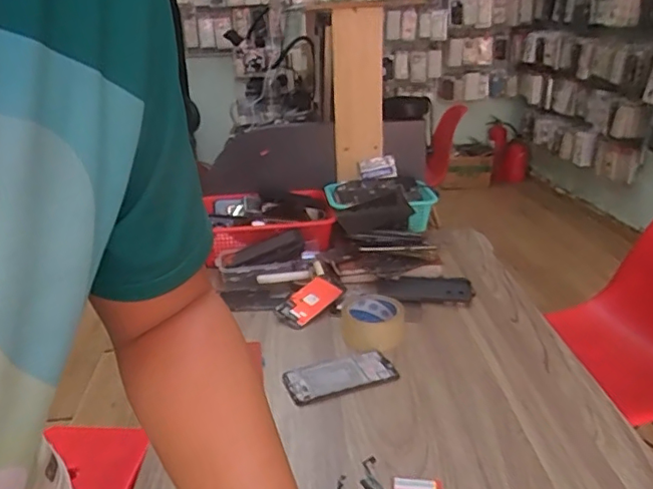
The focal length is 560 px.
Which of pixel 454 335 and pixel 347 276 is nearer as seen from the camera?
pixel 454 335

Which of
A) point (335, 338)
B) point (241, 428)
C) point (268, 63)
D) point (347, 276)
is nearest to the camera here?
point (241, 428)

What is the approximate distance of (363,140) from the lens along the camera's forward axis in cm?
127.9

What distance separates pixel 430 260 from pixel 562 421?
0.42m

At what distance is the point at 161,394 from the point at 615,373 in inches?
55.32

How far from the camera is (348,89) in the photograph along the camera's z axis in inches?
48.86

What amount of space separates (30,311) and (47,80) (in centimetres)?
10.7

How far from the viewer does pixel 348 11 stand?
1200mm

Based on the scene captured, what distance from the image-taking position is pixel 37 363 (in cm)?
28.1

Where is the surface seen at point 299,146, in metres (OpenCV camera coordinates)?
(-0.064, -0.231, 1.331)

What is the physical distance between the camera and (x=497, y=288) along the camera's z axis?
3.414 feet

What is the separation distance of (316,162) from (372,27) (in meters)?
0.32

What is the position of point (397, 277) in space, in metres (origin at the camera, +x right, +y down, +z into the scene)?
(0.138, 0.063, 1.092)

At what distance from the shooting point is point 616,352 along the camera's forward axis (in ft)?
4.87

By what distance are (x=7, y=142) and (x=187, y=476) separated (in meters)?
0.24

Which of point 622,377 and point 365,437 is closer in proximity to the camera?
point 365,437

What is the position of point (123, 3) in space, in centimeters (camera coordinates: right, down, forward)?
(-9.1, -10.8, 25.2)

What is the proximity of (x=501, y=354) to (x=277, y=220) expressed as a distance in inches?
20.09

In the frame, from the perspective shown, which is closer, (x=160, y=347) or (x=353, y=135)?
(x=160, y=347)

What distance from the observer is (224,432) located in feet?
1.19

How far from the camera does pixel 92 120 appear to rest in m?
0.26

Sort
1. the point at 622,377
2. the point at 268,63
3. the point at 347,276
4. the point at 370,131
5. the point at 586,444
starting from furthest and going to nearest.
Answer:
the point at 268,63
the point at 622,377
the point at 370,131
the point at 347,276
the point at 586,444

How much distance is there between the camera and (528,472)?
639 millimetres
